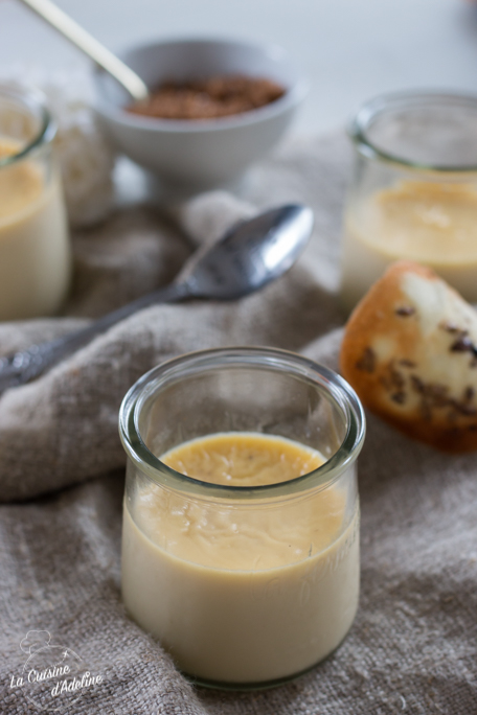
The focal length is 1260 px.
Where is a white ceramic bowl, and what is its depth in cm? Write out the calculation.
Location: (200, 138)
Opposite edges: (106, 125), (304, 94)
Apparent size = √((304 - 106)² + (125 - 94)²) = 200 px
Real size ≈ 9.4 cm
Distance = focal length × real size / apparent size = 1260 × 9.4 / 200 = 59.2 cm
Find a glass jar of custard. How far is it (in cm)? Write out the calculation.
Location: (242, 511)
Opposite edges: (239, 348), (245, 687)
Apparent size = √((245 - 239)² + (687 - 348)²) = 339 px
Real size ≈ 9.6 cm
Distance = focal length × real size / apparent size = 1260 × 9.6 / 339 = 35.7 cm
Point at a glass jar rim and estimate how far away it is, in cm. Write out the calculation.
Location: (247, 360)
Opposite edges: (119, 420), (364, 420)
Apparent size = 364 - 119 = 245 px
Real size ≈ 7.0 cm
Distance = focal length × real size / apparent size = 1260 × 7.0 / 245 = 36.0 cm
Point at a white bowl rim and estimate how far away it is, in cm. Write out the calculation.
Location: (203, 123)
Opposite edges: (96, 102), (308, 86)
Apparent size = √((308 - 96)² + (102 - 86)²) = 213 px
Real size ≈ 9.7 cm
Distance = focal length × real size / apparent size = 1260 × 9.7 / 213 = 57.4 cm
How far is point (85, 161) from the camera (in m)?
0.571
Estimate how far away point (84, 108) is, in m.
0.578
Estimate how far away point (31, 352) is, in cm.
46.9
